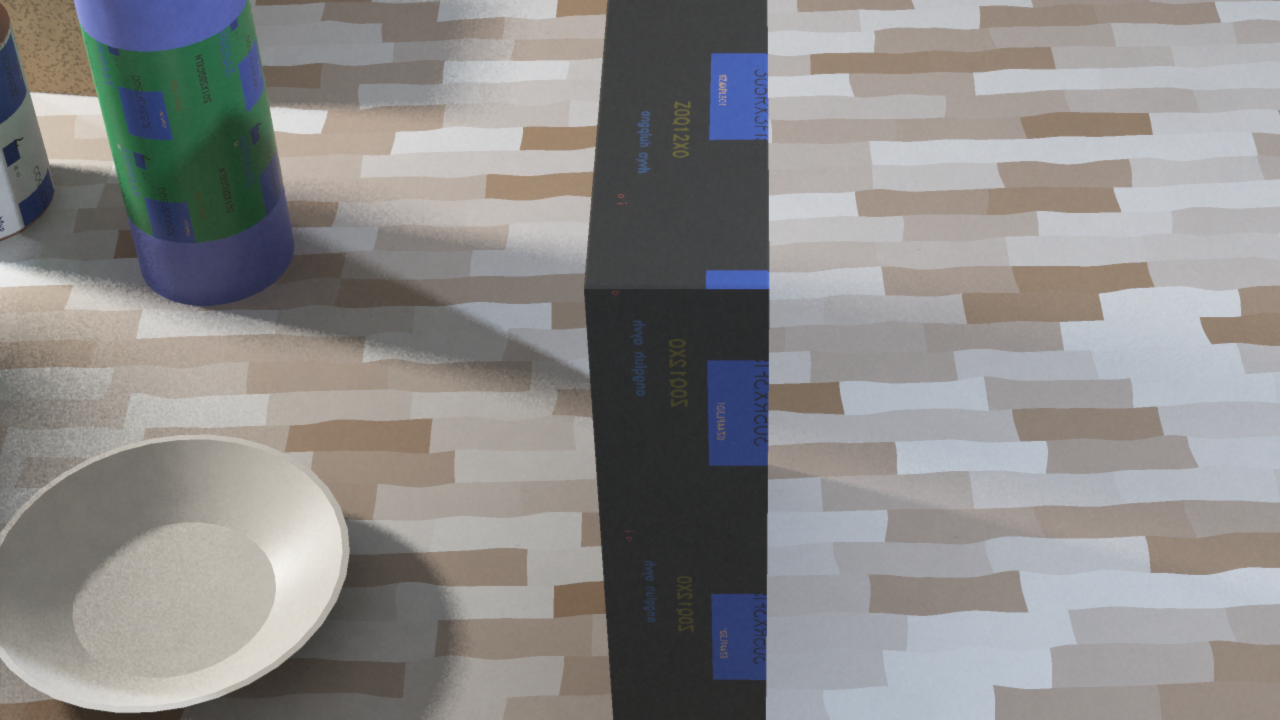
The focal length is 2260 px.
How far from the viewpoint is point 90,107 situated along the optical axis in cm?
120.7

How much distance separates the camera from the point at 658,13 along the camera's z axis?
2.551 feet

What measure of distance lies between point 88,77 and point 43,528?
1.086 ft

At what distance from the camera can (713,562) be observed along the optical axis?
76.1 cm

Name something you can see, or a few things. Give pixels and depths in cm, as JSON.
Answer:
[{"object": "plate", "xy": [168, 573], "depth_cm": 96.1}]

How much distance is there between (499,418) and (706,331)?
352mm

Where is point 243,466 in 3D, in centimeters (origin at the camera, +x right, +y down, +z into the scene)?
(-17.3, 4.6, 98.4)

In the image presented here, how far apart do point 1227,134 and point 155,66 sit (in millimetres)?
540

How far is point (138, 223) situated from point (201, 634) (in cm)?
22.8

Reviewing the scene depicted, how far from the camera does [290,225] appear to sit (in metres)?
1.110

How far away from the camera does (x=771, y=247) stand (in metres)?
1.106

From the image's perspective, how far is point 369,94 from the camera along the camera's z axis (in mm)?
1207

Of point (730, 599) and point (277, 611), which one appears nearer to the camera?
point (730, 599)

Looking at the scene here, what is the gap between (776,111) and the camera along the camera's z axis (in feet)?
3.887

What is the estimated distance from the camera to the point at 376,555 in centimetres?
96.9

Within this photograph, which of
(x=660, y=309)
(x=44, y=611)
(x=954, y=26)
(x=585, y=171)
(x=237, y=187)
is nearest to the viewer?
(x=660, y=309)

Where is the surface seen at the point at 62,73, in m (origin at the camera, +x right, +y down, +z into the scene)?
(-0.308, -0.153, 1.206)

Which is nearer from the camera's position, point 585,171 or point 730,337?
point 730,337
